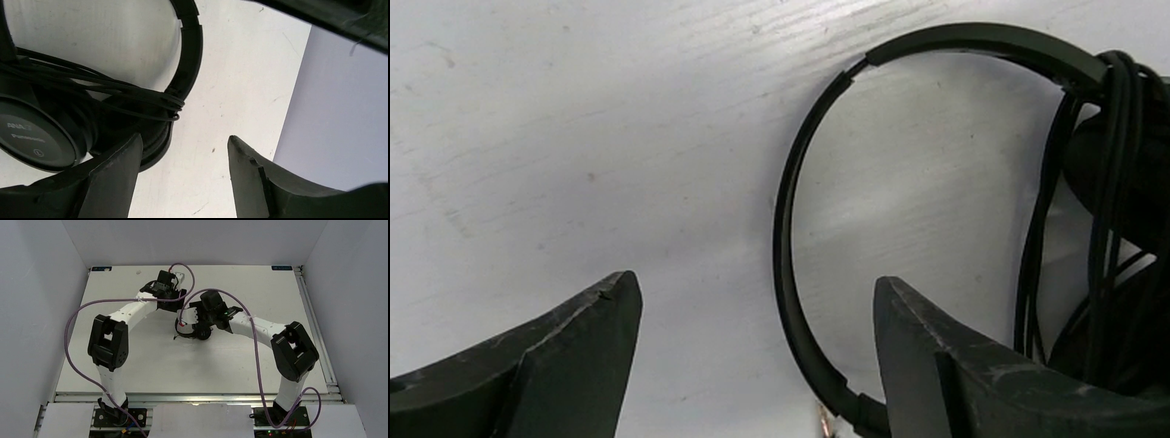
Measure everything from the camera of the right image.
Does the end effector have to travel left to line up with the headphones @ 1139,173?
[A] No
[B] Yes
A

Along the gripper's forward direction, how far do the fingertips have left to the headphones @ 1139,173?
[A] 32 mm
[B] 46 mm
B

